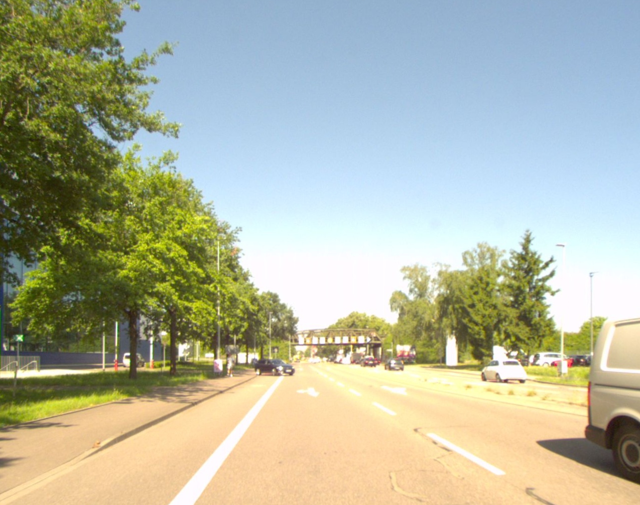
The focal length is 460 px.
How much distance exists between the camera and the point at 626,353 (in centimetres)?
515

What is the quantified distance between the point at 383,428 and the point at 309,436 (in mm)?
1806

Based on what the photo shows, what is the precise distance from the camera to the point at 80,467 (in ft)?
21.0

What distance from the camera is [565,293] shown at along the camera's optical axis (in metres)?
35.0

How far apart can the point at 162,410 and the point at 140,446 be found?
15.5 feet

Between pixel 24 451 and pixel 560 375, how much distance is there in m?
8.54

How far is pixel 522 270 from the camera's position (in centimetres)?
4582

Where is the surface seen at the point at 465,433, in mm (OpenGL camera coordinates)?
(2976, -3665, -8818)

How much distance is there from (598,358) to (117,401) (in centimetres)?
1365

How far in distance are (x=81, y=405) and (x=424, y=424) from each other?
9516 mm

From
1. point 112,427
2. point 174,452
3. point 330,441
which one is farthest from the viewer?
point 112,427

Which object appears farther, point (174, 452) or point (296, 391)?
point (296, 391)

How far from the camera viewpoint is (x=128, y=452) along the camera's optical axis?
750 cm

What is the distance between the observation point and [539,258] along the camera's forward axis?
4349 centimetres

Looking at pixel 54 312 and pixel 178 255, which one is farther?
pixel 54 312

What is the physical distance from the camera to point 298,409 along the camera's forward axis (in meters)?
13.4

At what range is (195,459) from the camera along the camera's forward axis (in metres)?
6.86

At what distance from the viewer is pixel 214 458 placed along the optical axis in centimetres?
691

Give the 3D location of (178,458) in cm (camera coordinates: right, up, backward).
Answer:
(-233, -334, -691)

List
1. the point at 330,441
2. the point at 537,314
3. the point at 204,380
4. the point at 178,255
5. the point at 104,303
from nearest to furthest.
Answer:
the point at 330,441 → the point at 104,303 → the point at 178,255 → the point at 204,380 → the point at 537,314

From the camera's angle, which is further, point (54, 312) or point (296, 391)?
point (54, 312)

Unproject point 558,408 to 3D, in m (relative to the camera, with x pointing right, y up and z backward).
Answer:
(3.35, -2.16, -6.11)

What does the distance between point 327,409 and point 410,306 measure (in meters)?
68.4
